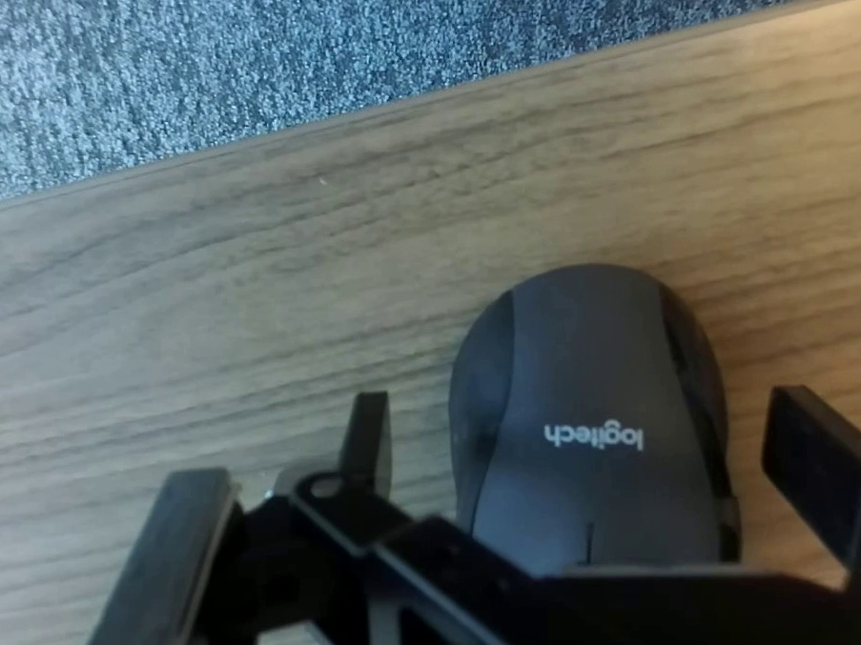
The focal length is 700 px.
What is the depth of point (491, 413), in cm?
15.9
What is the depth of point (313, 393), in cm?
19.1
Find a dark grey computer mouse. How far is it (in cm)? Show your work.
Pixel: (584, 406)
Endpoints: (451, 428), (725, 408)
Size in the image = √((725 - 451)² + (428 - 408)²) = 275 px
Physical size ≈ 6.3 cm
Distance from the camera = focal length × physical size / size in the image = 700 × 6.3 / 275 = 16.0 cm
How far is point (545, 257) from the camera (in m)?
0.174
